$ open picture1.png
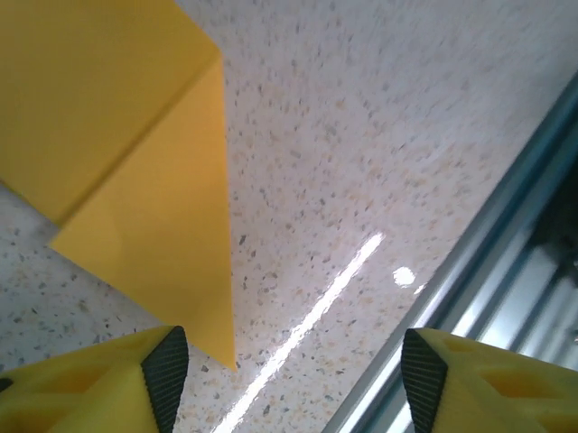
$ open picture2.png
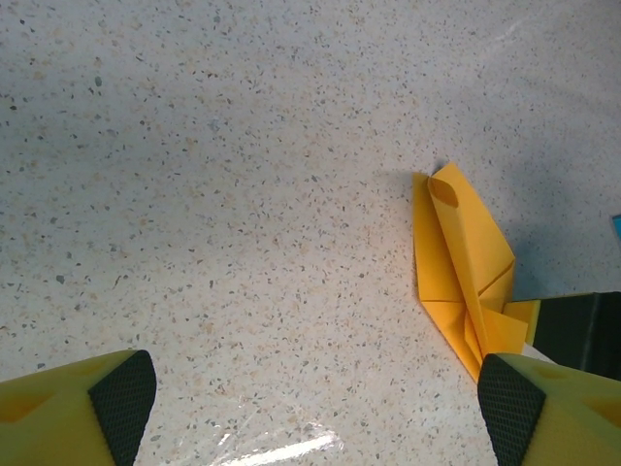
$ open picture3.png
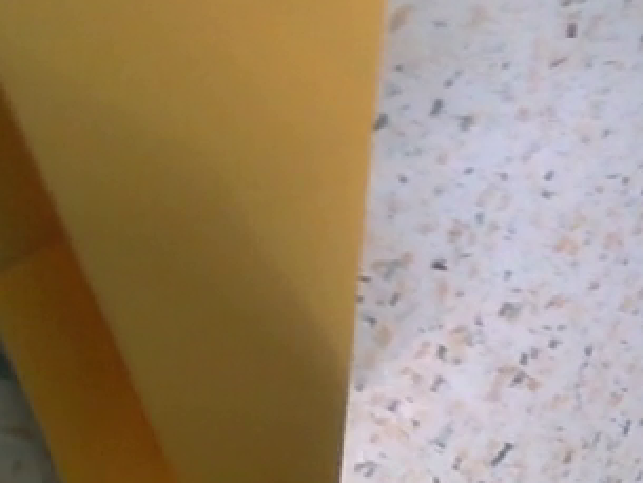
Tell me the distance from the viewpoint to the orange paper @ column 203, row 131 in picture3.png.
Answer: 76 mm.
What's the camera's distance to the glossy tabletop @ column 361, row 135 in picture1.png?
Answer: It's roughly 205 mm from the lens.
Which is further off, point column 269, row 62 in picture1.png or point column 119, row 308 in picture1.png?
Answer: Looks like point column 269, row 62 in picture1.png.
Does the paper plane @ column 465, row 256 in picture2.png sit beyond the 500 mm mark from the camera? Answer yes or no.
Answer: no
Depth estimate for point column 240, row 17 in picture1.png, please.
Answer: That's 192 mm.
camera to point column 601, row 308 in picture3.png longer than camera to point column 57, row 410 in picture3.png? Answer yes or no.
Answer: yes
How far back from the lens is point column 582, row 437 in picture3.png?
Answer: It's roughly 160 mm from the lens.
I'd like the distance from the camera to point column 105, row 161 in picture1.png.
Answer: 147 mm or so.
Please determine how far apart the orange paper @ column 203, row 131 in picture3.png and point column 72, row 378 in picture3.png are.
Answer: I get 26 mm.
